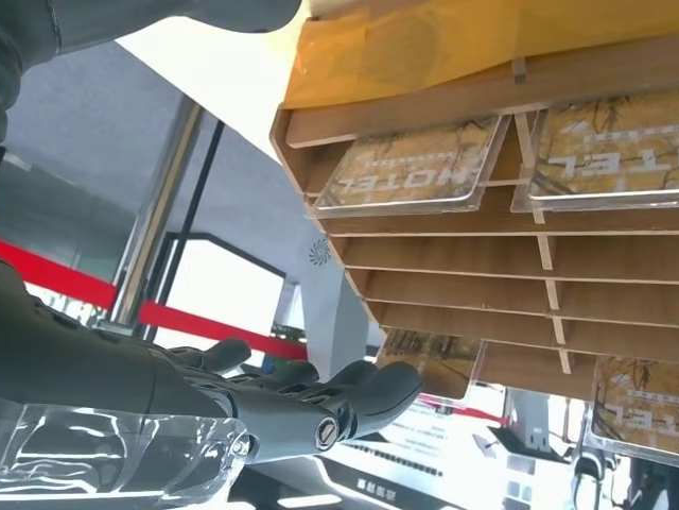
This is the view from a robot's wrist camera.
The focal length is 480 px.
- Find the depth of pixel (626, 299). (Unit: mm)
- Roughly 177 mm.
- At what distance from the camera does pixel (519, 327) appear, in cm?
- Roughly 21.6 cm.
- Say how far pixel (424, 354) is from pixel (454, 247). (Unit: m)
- Roughly 0.061 m.
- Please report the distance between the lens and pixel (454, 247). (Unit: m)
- Roughly 0.198 m.
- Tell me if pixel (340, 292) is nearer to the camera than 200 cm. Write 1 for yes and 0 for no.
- 1
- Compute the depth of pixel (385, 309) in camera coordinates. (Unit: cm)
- Roughly 25.0 cm.
